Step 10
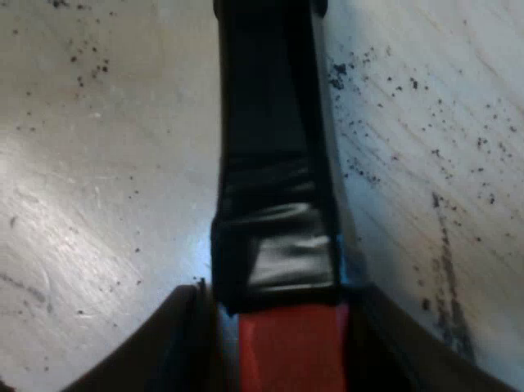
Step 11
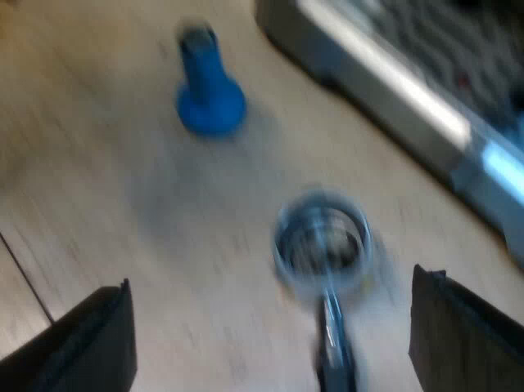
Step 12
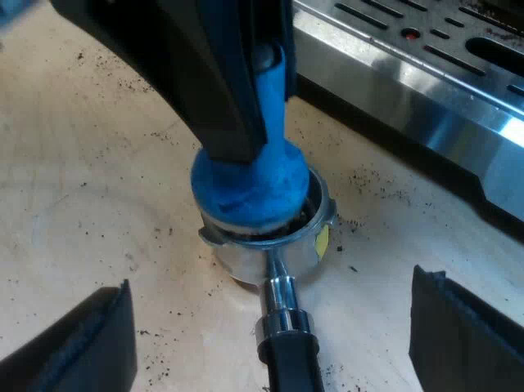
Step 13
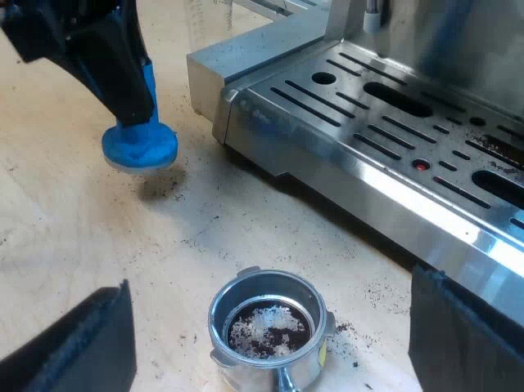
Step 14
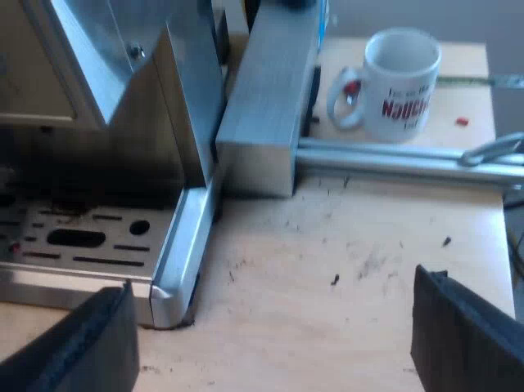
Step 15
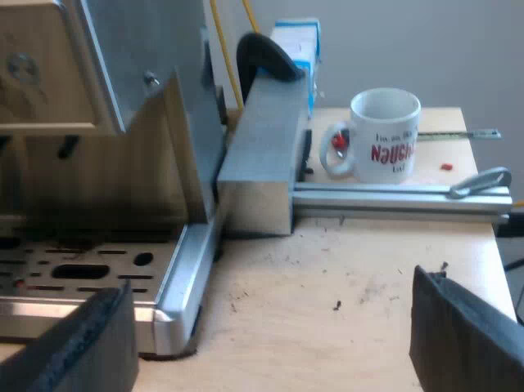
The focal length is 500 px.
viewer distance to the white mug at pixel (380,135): 58.0 cm
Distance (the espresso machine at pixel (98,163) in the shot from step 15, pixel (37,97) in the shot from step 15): 17.6 cm
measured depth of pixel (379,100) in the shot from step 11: 33.6 cm
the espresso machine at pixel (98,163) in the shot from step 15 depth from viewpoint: 49.4 cm
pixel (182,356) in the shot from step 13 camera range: 27.5 cm
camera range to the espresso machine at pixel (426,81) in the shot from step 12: 25.8 cm
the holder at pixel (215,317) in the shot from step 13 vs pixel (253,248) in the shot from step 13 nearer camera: The holder at pixel (215,317) in the shot from step 13
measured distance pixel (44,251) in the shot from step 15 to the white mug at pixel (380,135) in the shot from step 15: 38.2 cm
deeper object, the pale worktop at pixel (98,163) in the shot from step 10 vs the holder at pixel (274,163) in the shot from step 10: The pale worktop
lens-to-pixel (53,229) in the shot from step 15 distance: 52.7 cm
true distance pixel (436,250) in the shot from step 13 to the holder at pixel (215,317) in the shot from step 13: 13.2 cm
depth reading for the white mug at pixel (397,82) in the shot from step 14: 52.7 cm
